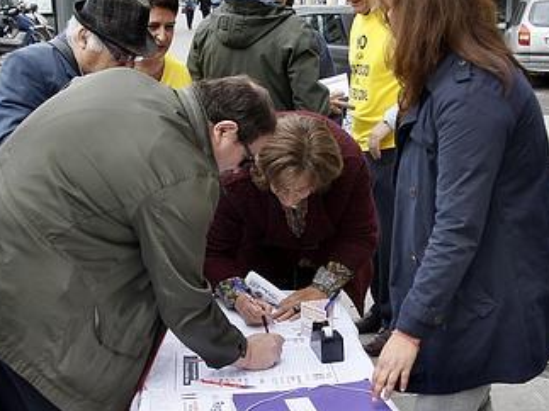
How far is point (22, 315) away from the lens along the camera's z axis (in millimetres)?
2151

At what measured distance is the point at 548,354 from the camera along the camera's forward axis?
7.93 feet

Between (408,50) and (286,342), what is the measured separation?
3.11 ft

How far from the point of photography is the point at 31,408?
229 centimetres

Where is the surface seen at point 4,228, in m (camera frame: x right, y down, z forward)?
(-0.60, 0.05, 2.13)

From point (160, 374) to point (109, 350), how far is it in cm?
33

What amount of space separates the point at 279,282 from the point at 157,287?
140 centimetres

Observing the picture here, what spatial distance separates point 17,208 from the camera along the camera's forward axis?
6.94 ft

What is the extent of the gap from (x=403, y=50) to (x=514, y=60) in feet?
0.92

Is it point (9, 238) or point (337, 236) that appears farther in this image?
point (337, 236)

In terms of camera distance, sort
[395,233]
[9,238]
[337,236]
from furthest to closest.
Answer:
[337,236] → [395,233] → [9,238]

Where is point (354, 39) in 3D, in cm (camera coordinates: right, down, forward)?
(37, -77, 441)

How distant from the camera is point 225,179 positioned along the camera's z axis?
3.19 m

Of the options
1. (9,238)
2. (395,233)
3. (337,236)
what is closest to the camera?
(9,238)

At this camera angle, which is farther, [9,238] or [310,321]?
[310,321]

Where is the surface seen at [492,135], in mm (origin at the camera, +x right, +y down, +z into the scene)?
(506, -164, 2166)

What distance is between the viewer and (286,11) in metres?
4.17

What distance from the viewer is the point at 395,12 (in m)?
2.30

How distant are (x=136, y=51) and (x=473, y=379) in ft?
4.42

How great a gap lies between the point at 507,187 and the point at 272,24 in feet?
6.81

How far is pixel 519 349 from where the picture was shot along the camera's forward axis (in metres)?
2.33

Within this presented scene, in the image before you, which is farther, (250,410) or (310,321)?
(310,321)

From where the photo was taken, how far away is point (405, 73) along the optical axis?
231 centimetres
